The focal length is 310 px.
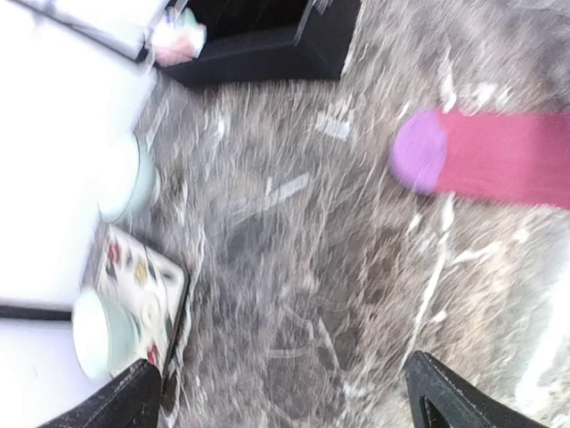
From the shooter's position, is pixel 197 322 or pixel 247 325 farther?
pixel 197 322

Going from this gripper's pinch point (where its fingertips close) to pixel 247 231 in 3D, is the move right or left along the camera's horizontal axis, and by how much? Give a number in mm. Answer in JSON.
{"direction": "left", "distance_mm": 32}

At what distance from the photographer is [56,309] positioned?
0.499 meters

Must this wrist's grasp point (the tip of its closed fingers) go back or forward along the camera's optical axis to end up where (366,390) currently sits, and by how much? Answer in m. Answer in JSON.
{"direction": "forward", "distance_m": 0.107}

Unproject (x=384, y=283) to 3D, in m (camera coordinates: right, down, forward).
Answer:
(0.079, 0.050, 0.212)

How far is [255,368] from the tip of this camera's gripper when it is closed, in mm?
186

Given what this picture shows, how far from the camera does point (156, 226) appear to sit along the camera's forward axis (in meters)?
0.380

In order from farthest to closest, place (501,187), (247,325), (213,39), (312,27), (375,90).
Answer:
1. (213,39)
2. (247,325)
3. (375,90)
4. (312,27)
5. (501,187)

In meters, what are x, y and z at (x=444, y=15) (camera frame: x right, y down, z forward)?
(0.159, -0.189, 0.217)

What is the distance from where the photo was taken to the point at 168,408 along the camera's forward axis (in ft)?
1.008

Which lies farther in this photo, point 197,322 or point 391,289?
point 197,322

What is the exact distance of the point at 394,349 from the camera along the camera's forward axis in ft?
0.645

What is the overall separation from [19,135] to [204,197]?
356mm

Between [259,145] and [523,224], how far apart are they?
24.8cm

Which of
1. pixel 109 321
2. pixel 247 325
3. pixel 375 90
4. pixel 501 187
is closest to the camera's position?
pixel 501 187

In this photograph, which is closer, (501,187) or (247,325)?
(501,187)

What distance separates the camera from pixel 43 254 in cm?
45.5

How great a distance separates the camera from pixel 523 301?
15.3 centimetres

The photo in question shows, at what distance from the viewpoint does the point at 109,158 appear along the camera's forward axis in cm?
38.2

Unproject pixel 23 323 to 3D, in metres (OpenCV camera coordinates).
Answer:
(-0.496, 0.211, 0.428)

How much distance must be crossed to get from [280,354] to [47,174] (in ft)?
1.568

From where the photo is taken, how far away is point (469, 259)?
7.13 inches

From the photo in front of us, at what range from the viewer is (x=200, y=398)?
0.930 ft

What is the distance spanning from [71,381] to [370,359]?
473 millimetres

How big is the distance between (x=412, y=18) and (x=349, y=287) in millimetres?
259

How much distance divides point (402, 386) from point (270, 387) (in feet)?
0.383

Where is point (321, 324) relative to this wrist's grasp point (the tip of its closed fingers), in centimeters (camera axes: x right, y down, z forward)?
(3.2, 3.3, 14.0)
